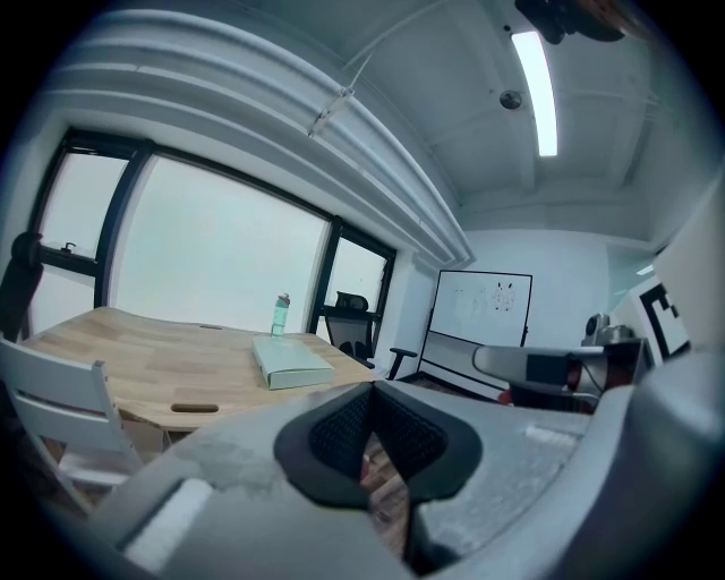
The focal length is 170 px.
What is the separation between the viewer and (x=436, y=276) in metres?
2.444

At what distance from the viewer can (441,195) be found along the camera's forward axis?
6.847 ft

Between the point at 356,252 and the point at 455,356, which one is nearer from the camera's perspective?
the point at 356,252

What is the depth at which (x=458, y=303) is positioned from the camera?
202.0 cm

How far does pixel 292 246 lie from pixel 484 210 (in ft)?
9.133

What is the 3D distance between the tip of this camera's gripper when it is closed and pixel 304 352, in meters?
0.649

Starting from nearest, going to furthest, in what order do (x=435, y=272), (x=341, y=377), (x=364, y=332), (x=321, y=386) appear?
(x=321, y=386)
(x=341, y=377)
(x=364, y=332)
(x=435, y=272)

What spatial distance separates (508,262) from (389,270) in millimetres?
1658

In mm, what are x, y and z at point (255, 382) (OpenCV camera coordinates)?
(-355, 285, 450)

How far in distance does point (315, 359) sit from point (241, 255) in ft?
3.310

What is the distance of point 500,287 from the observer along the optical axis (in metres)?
1.674

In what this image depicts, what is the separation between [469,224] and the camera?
238.6cm

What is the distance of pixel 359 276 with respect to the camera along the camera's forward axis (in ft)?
6.001

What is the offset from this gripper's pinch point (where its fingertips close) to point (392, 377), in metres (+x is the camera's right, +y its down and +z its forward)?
(0.204, 0.655, 1.220)

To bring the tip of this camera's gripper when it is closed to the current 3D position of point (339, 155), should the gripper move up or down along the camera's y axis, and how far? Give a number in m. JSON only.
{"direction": "up", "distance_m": 1.014}

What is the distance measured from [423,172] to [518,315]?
171.5 centimetres

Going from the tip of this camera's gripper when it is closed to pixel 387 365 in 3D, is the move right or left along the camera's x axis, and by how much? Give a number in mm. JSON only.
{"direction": "right", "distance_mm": 234}

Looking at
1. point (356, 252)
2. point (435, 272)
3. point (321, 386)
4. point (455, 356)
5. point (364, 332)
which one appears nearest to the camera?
point (321, 386)

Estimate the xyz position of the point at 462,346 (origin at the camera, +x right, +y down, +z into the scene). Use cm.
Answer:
(128.4, 71.4, 206.8)

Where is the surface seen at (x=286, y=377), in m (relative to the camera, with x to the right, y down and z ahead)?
(-0.253, 0.265, 0.473)

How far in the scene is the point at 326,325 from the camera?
1.256 m

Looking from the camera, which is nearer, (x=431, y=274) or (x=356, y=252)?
(x=356, y=252)

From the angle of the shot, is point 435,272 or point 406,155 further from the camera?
point 435,272

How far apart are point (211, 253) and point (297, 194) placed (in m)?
0.788

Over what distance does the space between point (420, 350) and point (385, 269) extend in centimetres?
128.7

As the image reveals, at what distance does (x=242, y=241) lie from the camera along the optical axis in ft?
3.529

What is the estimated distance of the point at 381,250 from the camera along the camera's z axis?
6.346ft
